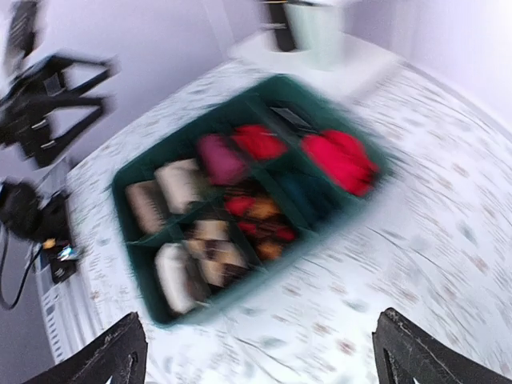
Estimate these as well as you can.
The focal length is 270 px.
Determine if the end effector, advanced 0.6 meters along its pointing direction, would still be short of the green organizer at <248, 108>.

no

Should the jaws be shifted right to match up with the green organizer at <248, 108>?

no

